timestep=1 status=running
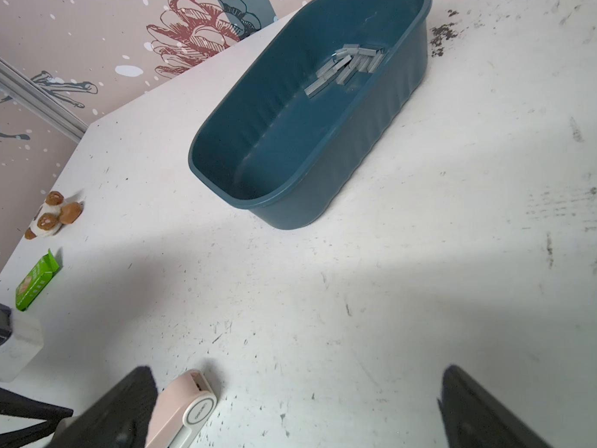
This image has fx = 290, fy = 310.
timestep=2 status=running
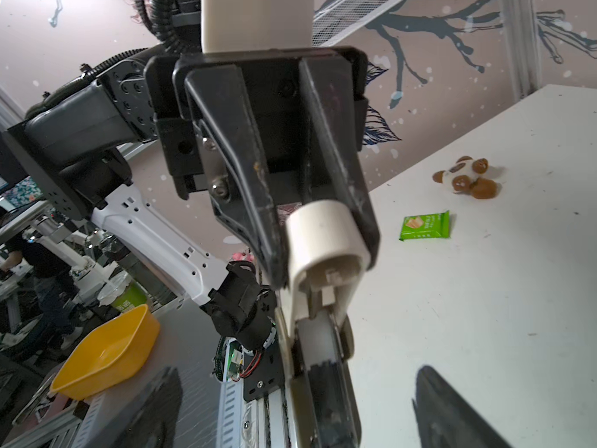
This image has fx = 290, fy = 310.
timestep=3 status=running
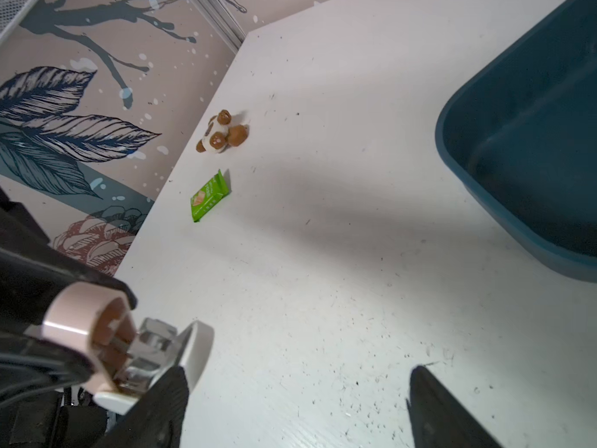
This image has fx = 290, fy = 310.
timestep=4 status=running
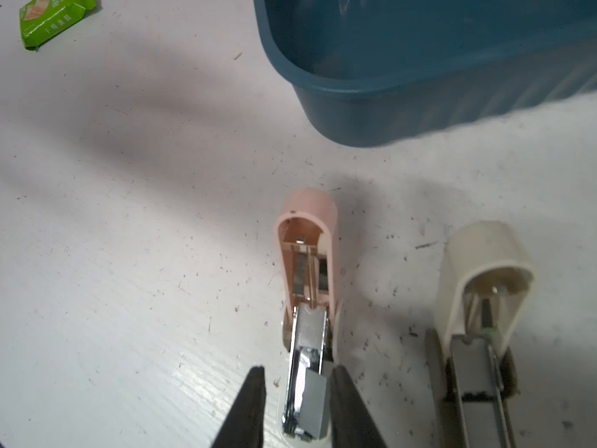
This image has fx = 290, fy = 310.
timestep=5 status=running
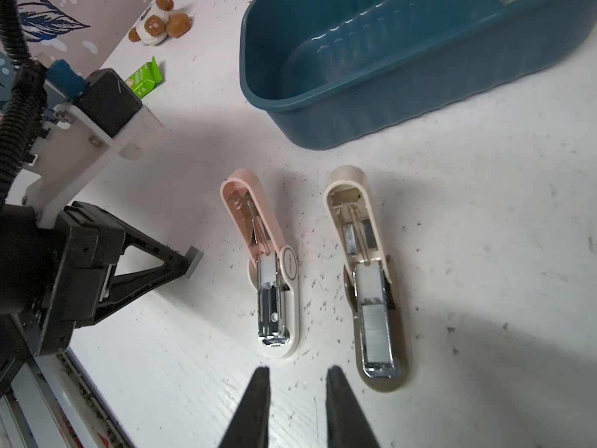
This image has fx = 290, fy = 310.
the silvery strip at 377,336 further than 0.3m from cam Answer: No.
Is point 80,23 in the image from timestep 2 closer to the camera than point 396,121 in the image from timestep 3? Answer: No.
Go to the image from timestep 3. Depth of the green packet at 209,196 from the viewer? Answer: 0.483m.
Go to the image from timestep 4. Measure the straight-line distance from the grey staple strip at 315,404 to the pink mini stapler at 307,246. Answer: 0.066m.
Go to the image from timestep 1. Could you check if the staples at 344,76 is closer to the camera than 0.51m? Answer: Yes.
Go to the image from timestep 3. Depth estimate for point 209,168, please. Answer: 0.553m.
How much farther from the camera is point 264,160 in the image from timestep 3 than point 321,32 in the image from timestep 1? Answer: 0.123m.
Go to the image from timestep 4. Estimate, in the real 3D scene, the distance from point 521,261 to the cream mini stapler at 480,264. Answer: 0.010m.
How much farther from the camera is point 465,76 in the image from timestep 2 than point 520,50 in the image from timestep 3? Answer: 0.470m.
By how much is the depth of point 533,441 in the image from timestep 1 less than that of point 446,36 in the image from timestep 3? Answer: 0.282m.
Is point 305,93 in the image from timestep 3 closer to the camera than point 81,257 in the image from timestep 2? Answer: Yes.
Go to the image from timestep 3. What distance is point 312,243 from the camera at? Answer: 0.341m.
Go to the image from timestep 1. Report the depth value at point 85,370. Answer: 0.321m.
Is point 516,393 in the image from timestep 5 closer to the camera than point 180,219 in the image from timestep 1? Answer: Yes.
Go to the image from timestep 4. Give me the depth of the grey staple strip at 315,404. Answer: 0.129m.
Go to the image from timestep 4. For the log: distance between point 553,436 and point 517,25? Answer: 0.203m.
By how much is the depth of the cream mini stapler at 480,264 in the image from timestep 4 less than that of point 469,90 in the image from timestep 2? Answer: 0.622m.
